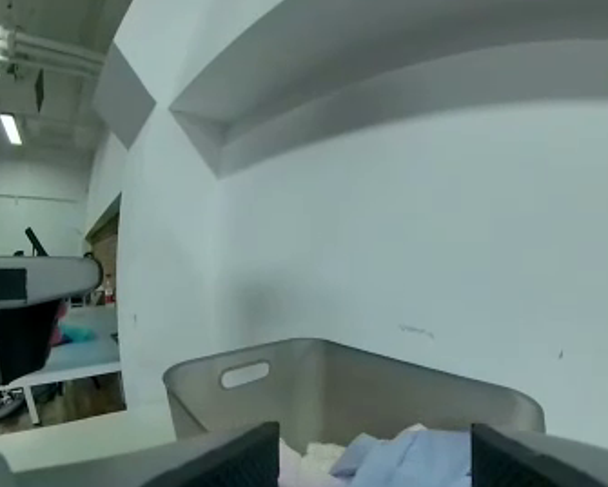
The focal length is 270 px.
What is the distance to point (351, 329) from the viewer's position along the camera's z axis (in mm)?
383

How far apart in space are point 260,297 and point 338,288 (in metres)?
0.208

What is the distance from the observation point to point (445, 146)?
31.1cm

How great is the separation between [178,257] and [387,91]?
0.577m

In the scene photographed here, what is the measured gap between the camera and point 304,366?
0.406 m

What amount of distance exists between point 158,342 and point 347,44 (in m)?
0.725

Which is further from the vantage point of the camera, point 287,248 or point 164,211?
point 164,211

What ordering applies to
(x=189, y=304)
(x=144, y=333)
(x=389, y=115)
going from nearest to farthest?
(x=389, y=115), (x=144, y=333), (x=189, y=304)

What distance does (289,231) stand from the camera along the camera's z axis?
20.01 inches

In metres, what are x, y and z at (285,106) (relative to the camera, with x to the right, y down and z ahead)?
(-0.044, -0.282, 0.564)

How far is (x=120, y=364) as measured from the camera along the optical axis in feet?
1.851

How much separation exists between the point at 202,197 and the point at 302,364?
513mm

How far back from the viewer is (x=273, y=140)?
1.901 ft

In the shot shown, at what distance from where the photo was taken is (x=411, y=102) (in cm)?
35.4

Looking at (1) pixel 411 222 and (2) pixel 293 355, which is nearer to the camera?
(1) pixel 411 222

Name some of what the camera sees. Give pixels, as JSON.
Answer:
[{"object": "basket", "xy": [251, 371]}]

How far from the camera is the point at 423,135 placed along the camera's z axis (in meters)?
0.334

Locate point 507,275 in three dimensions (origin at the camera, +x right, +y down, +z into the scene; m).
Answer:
(0.214, 0.027, 0.239)
